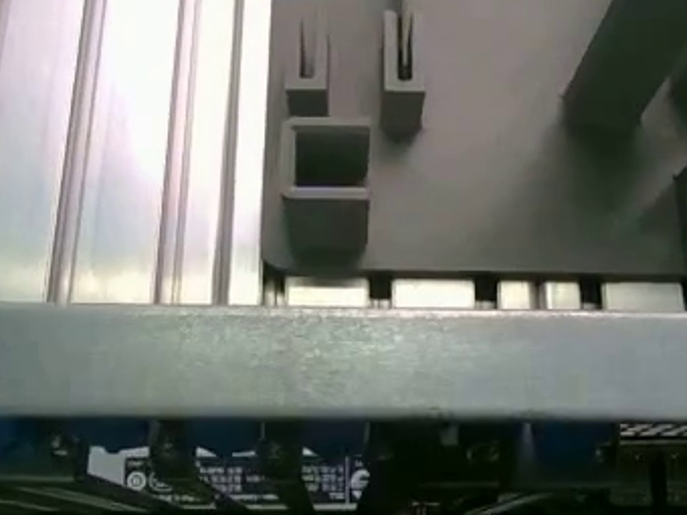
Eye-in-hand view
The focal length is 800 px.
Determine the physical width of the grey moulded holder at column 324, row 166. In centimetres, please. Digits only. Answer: 2.9
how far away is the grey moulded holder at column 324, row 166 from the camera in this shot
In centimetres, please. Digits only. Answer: 28.6
